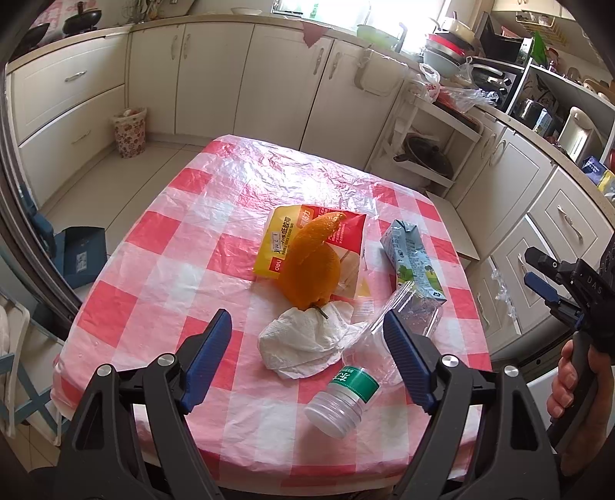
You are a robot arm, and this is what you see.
Given the floral wastebasket at pixel (130, 130) and the milk carton at pixel (413, 261), the farther one from the lens is the floral wastebasket.
Given the checked table at pixel (169, 246) and the crumpled tissue at pixel (304, 342), the farther one from the lens is the checked table.
Given the surface at (393, 103) and the yellow-red snack wrapper at pixel (277, 240), the farther one from the lens is the surface at (393, 103).
Given the surface at (377, 147) and the surface at (205, 408), the farther one from the lens is the surface at (377, 147).
Given the surface at (407, 270) and the surface at (267, 433), the farther one from the lens is the surface at (407, 270).
